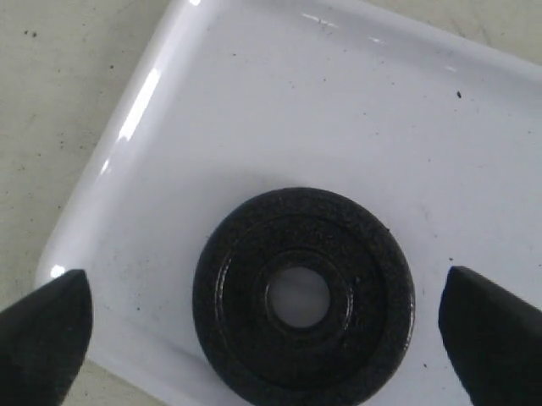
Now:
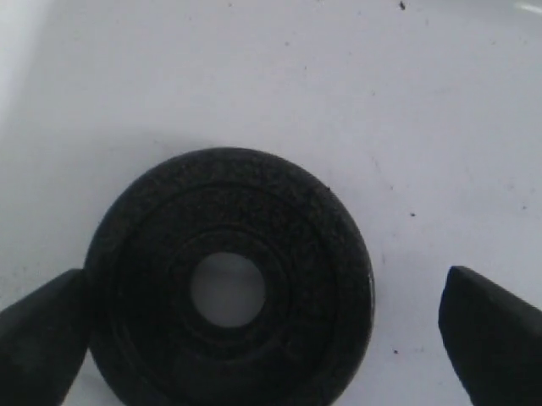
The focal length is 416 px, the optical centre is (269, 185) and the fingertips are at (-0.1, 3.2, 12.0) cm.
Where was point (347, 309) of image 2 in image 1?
[393, 322]
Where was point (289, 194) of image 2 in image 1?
[357, 230]
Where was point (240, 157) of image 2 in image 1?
[323, 197]
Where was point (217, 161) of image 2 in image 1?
[305, 198]
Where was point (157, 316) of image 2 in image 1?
[247, 305]
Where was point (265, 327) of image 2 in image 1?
[327, 329]
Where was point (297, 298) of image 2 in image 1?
[354, 310]
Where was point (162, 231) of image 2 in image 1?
[258, 243]
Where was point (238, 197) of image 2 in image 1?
[317, 227]
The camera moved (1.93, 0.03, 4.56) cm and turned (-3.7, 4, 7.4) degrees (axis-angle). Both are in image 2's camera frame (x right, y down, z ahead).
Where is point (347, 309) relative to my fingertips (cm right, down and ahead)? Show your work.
Match in image 1: (393, 322)
Lens distortion: small
Without the rotation = (393, 322) rotated by (3.7, -4, -7.4) degrees = (374, 276)
Parallax in y = 276 - 309 = -33 px
Pixels from centre = 276 - 185 = 91 px
Depth = (focal length × move down - pixels from centre × move ahead) / parallax = (416 × 0.03 - 91 × 4.56) / (-33) = (12.48 - 414.96) / (-33) = -402.48 / (-33) = 12.2 cm
Right of the camera = (x - centre x) × depth / focal length = (347 - 269) × 12.2 / 416 = 2.3 cm
Down from the camera = (y - centre y) × depth / focal length = (309 - 185) × 12.2 / 416 = 3.6 cm
Offset = (right, down, depth) - fingertips = (2.3, 3.6, 12.2) - (-0.1, 3.2, 12.0) = (2.4, 0.4, 0.2) cm
Between the fingers? maybe
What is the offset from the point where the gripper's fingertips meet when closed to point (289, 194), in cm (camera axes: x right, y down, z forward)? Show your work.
Match in image 1: (357, 230)
Lens distortion: small
Without the rotation = (357, 230) rotated by (3.7, -4, -7.4) degrees = (330, 193)
Parallax in x = 330 - 289 = 41 px
Pixels from centre = 330 - 269 = 61 px
Depth = (focal length × move right - pixels from centre × move ahead) / parallax = (416 × 1.93 - 61 × 4.56) / 41 = (802.88 - 278.16) / 41 = 524.72 / 41 = 12.8 cm
Right of the camera = (x - centre x) × depth / focal length = (289 - 269) × 12.8 / 416 = 0.6 cm
Down from the camera = (y - centre y) × depth / focal length = (194 - 185) × 12.8 / 416 = 0.3 cm
Offset = (right, down, depth) - fingertips = (0.6, 0.3, 12.8) - (-0.1, 3.2, 12.0) = (0.7, -2.9, 0.8) cm
Between the fingers? no
